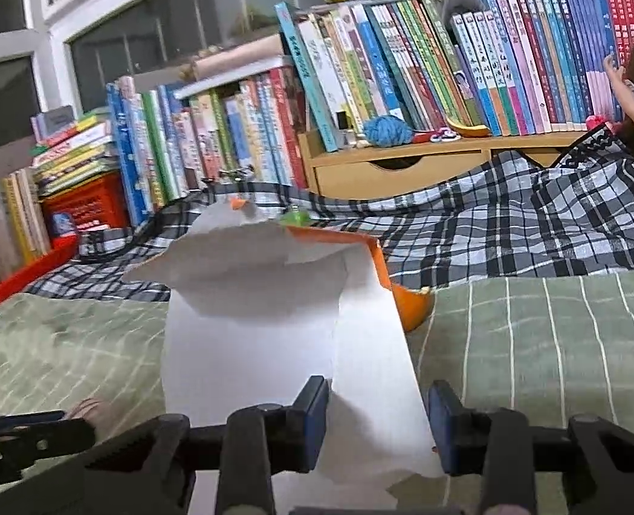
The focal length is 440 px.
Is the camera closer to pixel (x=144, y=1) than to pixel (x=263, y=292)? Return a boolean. False
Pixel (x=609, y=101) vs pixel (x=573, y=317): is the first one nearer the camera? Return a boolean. False
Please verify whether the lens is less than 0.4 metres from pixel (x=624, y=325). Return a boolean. True
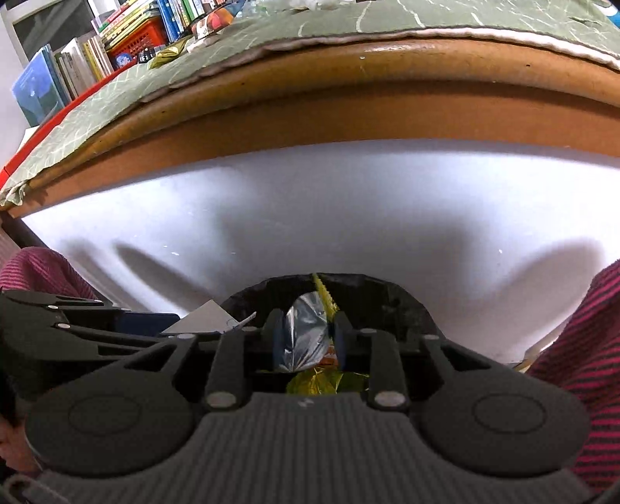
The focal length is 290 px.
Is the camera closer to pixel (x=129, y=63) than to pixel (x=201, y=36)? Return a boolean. False
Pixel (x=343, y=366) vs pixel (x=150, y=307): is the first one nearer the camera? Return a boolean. True
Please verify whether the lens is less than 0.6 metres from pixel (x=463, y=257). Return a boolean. True
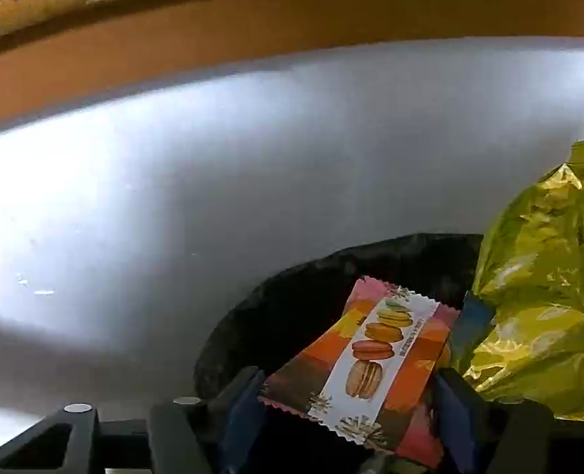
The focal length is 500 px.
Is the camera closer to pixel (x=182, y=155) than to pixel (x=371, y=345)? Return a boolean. False
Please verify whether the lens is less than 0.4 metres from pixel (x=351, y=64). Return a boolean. True
